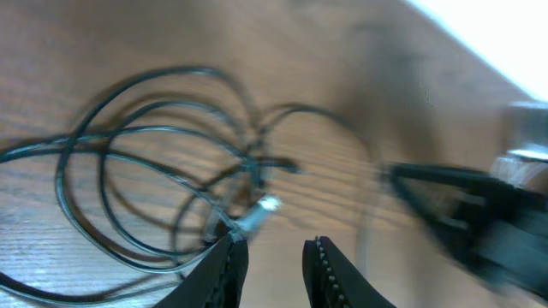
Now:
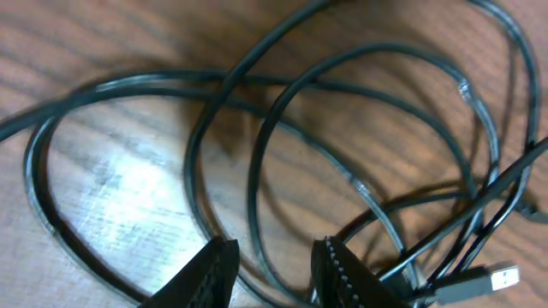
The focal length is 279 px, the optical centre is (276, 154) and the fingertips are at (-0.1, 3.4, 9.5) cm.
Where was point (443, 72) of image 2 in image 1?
[204, 109]
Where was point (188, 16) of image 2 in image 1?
[40, 113]
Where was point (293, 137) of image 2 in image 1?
[127, 162]
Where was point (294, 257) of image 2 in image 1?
[155, 236]
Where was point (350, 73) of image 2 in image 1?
[147, 120]
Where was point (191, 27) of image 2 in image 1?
[42, 118]
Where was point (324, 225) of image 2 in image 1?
[169, 210]
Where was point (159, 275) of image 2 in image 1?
[57, 276]
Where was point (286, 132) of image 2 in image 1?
[121, 160]
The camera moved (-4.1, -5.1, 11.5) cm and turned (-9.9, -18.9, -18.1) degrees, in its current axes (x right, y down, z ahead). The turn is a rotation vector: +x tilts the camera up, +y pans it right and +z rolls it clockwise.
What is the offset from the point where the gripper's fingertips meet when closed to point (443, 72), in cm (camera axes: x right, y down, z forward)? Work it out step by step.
Match in image 1: (204, 109)
Lens distortion: small
Corrected for the turn = (204, 109) rotated by (9.9, 18.9, 18.1) degrees = (321, 53)
Shift in x = 321 − 443 = -122 px
Pixels from centre = 321 − 276 = 45 px
Depth = (focal length × move right − pixels from centre × move ahead) ÷ shift = (279 × (-4.1) − 45 × 11.5) ÷ (-122) = (-1143.9 − 517.5) ÷ (-122) = -1661.4 ÷ (-122) = 13.6 cm
Right of the camera ≈ 8.3 cm
Down from the camera ≈ -4.0 cm
From the fingertips = (right, down, depth) − fingertips = (8.3, -4.0, 13.6) − (-0.1, 3.4, 9.5) = (8.4, -7.4, 4.1) cm
Between the fingers? no
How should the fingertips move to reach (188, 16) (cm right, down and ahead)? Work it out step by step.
Match in image 1: (40, 113)
Lens distortion: small
Corrected for the turn = (40, 113) rotated by (9.9, 18.9, 18.1) degrees = (185, 24)
Shift in y = 24 − 16 = 8 px, too small to triangulate
Depth by eye ≈ 10.6 cm
Right of the camera = (x − centre x) × depth ÷ focal length = (188 − 276) × 10.6 ÷ 279 = -3.3 cm
Down from the camera = (y − centre y) × depth ÷ focal length = (16 − 154) × 10.6 ÷ 279 = -5.2 cm
From the fingertips = (right, down, depth) − fingertips = (-3.3, -5.2, 10.6) − (-0.1, 3.4, 9.5) = (-3.2, -8.6, 1.1) cm
Between the fingers? no
